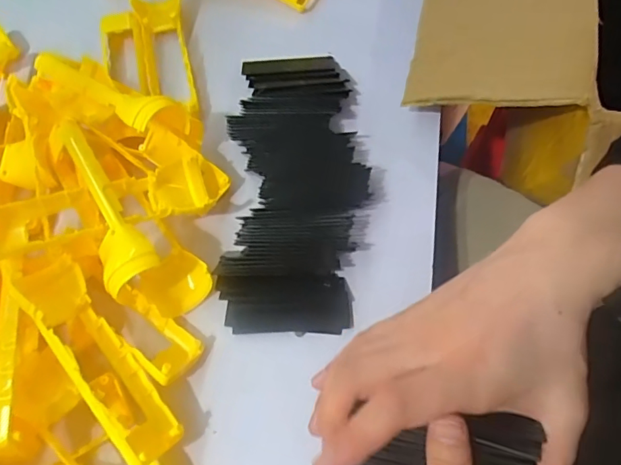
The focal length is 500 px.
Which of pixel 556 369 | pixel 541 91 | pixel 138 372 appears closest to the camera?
pixel 556 369

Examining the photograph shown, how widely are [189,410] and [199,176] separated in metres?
0.185

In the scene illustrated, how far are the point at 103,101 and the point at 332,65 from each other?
215 mm

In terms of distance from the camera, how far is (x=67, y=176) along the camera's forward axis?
0.413 m

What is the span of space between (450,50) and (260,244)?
24.1cm

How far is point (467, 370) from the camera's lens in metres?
0.232

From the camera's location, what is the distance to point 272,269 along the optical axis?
0.391 m

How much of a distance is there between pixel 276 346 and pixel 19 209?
21.8cm

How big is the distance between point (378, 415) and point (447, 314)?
0.228ft

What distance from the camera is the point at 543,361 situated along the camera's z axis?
0.237 metres

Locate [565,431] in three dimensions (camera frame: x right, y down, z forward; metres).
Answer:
(0.124, 0.097, 0.240)

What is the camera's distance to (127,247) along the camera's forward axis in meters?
0.366

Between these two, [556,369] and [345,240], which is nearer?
[556,369]

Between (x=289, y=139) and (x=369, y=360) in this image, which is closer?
(x=369, y=360)

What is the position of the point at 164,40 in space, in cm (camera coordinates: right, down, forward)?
(-15.3, -20.2, 51.8)

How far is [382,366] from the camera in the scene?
0.255m

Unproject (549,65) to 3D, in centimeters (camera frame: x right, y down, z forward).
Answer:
(19.3, -13.5, 40.0)

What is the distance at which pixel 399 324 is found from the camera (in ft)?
0.903

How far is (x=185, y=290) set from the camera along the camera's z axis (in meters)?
0.395

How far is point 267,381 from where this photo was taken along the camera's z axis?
1.256 feet

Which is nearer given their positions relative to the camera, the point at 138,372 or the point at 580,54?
the point at 138,372

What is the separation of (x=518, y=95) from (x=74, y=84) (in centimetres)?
36.8

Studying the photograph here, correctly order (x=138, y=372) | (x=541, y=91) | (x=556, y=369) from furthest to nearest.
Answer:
1. (x=541, y=91)
2. (x=138, y=372)
3. (x=556, y=369)
